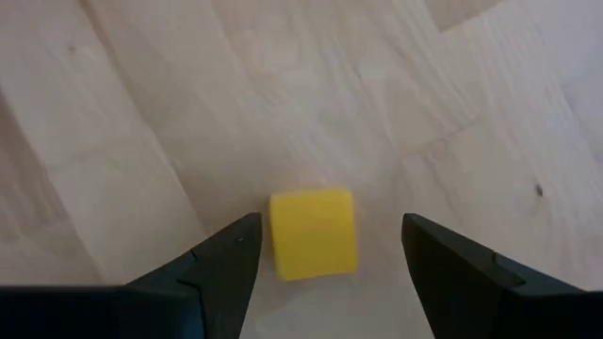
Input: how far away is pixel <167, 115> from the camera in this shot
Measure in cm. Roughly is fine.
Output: 13 centimeters
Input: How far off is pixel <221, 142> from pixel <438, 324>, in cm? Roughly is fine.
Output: 10 centimeters
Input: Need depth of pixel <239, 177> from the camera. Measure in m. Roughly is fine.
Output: 0.13 meters
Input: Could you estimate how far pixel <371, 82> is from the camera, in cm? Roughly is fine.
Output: 14 centimeters
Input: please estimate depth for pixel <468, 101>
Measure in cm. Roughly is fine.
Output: 15 centimeters
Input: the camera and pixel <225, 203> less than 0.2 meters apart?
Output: yes
